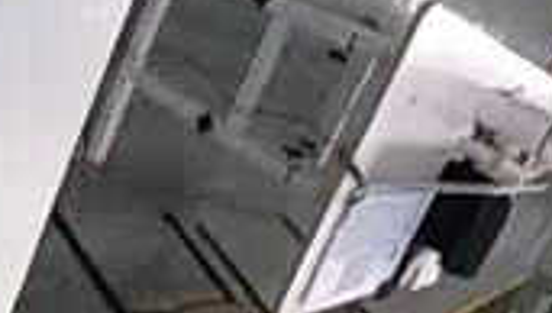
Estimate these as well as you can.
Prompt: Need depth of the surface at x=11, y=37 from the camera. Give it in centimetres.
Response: It's roughly 48.0 centimetres from the lens.

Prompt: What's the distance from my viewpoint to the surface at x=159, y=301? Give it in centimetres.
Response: 224.7 centimetres, roughly.

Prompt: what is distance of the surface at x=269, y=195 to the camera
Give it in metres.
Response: Around 2.429 metres.

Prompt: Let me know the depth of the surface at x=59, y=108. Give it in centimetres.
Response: The depth is 54.1 centimetres.

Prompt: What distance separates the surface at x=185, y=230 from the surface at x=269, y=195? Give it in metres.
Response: It's about 0.377 metres.

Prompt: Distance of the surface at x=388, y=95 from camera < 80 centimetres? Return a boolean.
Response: false

